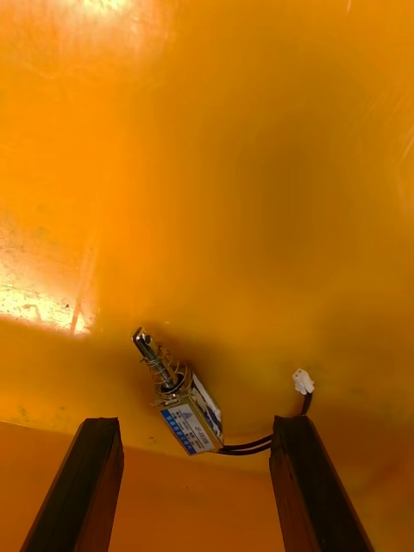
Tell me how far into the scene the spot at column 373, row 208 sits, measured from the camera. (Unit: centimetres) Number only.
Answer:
9.2
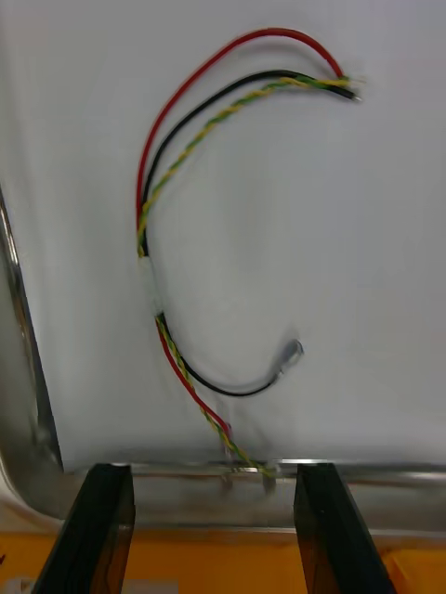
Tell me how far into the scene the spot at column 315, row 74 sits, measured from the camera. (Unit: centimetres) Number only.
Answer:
11.6
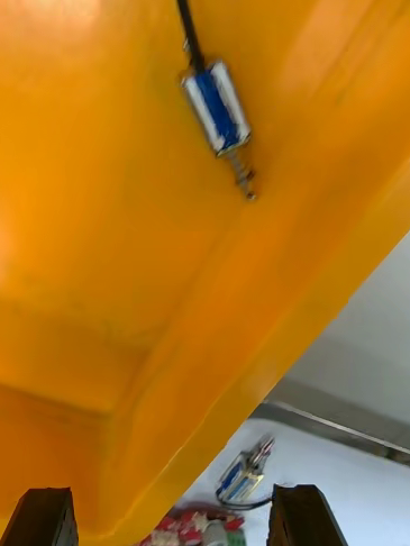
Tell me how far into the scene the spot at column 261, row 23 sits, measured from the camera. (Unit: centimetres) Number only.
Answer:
15.6
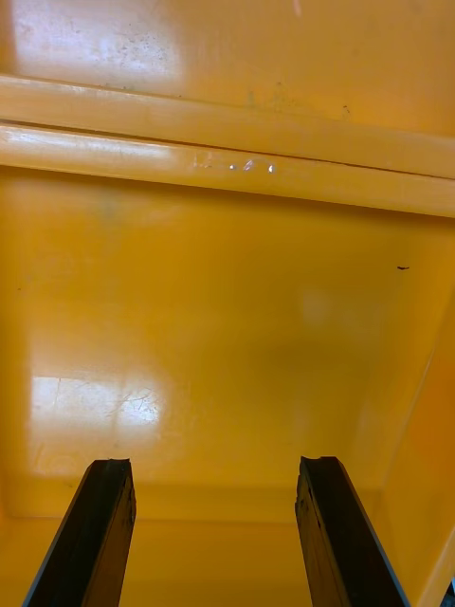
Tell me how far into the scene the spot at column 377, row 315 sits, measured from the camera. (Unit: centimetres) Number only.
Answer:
24.4
